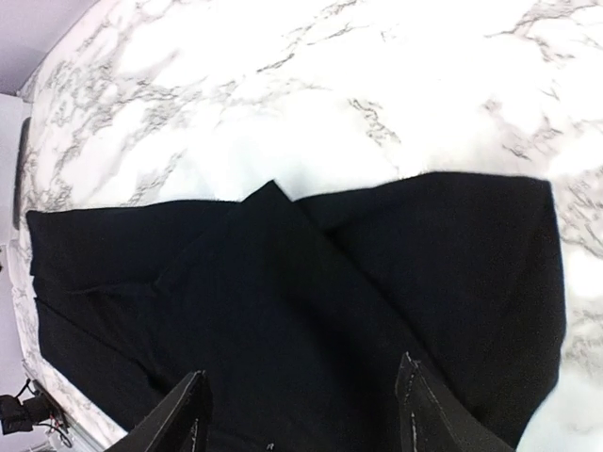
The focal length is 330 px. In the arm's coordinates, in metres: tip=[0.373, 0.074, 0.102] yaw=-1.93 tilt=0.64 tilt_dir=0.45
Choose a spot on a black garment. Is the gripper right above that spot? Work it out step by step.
Black garment: at (300, 300)
Where the gripper would land: (370, 312)
Offset right in the image ≈ -0.043 m
Offset up in the image ≈ 0.002 m
Image right, in the arm's axes = (cos(yaw), sin(yaw)) = (cos(-1.93), sin(-1.93)) = (-0.352, -0.936)
Image up, in the arm's axes = (-sin(yaw), cos(yaw)) = (0.936, -0.352)
Move = offset right × image right + offset up × image up = -0.043 × (-0.352, -0.936) + 0.002 × (0.936, -0.352) = (0.017, 0.040) m
New position = tip + move = (0.373, 0.074) + (0.017, 0.040) = (0.390, 0.114) m
Distance to move = √(0.017² + 0.040²) = 0.043 m
Lined up (within 0.02 m)? 0.043 ≥ 0.02, so no
